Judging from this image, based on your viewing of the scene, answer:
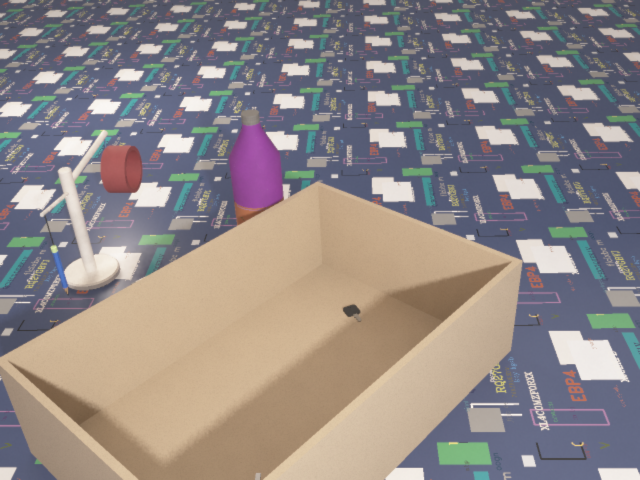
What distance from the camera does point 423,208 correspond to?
1.48m

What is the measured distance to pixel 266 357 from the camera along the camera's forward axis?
1110mm

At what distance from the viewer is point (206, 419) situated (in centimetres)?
100.5

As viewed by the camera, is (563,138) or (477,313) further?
(563,138)

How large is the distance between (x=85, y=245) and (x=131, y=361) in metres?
0.33

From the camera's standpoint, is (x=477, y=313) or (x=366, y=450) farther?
(x=477, y=313)

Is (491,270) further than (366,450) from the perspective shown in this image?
Yes

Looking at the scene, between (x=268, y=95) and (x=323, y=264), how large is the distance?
911mm

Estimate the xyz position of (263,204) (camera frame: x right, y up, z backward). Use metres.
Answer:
(-0.097, 0.061, -1.203)

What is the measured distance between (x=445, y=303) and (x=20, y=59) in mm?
1995

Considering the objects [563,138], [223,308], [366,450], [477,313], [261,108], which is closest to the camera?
[366,450]

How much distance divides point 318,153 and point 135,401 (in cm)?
86.9

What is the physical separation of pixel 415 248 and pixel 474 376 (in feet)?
0.75

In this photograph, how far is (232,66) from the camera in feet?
7.61

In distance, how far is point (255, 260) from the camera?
1.18 meters

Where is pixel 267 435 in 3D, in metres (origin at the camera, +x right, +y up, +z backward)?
(-0.073, -0.271, -0.975)

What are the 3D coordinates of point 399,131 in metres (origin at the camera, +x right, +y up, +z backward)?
(0.206, 0.281, -1.821)

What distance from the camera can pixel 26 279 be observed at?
4.363 feet

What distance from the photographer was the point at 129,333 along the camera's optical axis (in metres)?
1.02

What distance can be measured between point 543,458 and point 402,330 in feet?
1.01

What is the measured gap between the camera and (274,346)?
1.13 m

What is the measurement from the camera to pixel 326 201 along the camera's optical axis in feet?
4.05

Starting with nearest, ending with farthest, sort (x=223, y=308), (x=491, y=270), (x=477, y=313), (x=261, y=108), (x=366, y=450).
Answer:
(x=366, y=450)
(x=477, y=313)
(x=491, y=270)
(x=223, y=308)
(x=261, y=108)
